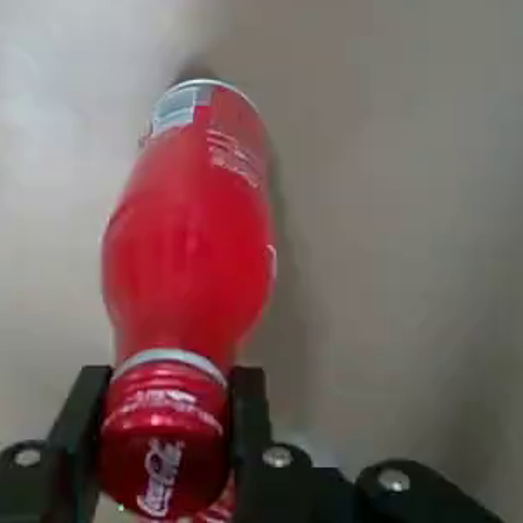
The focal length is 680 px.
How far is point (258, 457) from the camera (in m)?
0.109
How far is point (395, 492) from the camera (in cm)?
9.9
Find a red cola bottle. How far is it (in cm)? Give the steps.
Position in the image: (190, 254)
Edges: (105, 298), (267, 301)
Apparent span = sqrt((267 - 105)^2 + (301 - 298)^2) = 162 px
Physical span: about 4.6 cm
Distance from the camera = focal length * physical span / apparent span = 680 * 4.6 / 162 = 19.3 cm
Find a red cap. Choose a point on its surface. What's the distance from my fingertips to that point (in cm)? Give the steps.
Where the fingertips would meet: pixel (174, 404), depth: about 15.6 cm
Red cap: pixel (162, 445), depth: about 13.1 cm
Forward = object depth - fingertip depth = 13.1 - 15.6 = -2.5 cm
Right of the fingertips: about -0.1 cm
Down from the fingertips: about 0.0 cm
Total distance = sqrt(forward^2 + right^2 + down^2) = sqrt((-2.5)^2 + (-0.1)^2 + 0.0^2) = 2.5 cm
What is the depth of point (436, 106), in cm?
30.5
